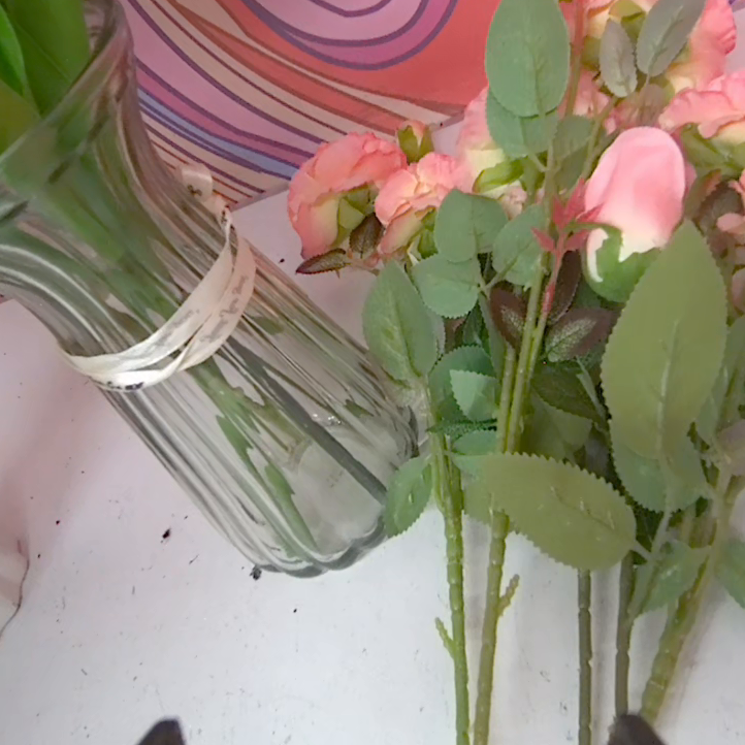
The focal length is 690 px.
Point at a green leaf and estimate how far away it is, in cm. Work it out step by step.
Position in the image: (570, 512)
Edge pixels: (478, 469), (632, 545)
Apparent span = sqrt((632 - 478)^2 + (545 - 469)^2) = 172 px
Real span: about 5.7 cm
Distance from the camera = focal length * real span / apparent span = 690 * 5.7 / 172 = 22.9 cm
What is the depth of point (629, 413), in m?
0.229
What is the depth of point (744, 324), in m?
0.265
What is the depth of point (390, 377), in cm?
31.2
